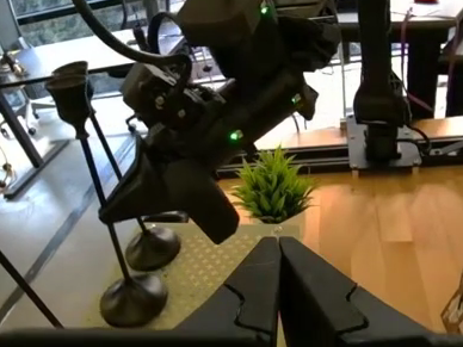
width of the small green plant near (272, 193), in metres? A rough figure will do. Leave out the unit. 0.10
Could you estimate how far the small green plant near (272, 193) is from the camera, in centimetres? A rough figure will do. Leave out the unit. 55
